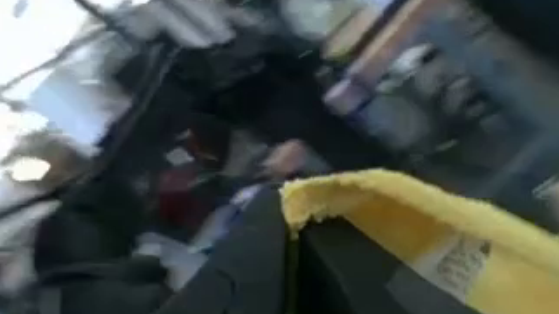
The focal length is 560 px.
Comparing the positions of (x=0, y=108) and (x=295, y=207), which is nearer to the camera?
(x=295, y=207)

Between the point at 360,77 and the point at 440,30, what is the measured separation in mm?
262

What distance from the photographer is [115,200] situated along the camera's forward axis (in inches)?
13.35

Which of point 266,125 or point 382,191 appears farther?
point 266,125

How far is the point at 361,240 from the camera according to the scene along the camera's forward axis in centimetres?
8.2

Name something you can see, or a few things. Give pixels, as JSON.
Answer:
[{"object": "small white label", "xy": [457, 264]}]

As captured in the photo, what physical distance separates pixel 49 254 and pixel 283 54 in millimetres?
269

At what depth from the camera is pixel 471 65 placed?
164.8cm

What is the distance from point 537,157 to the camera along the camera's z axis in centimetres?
193.5

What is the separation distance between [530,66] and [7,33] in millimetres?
3072

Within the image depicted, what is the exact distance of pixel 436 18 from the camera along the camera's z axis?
1.557m

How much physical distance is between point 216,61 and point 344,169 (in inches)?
6.08

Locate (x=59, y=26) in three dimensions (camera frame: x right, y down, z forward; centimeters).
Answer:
(-147.4, -87.4, 362.8)

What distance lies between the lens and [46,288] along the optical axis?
0.284 meters

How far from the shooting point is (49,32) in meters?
3.608

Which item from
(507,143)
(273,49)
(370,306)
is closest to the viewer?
(370,306)

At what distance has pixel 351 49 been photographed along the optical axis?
1.685 meters

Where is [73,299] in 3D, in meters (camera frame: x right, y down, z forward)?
(-0.101, 0.069, 0.273)
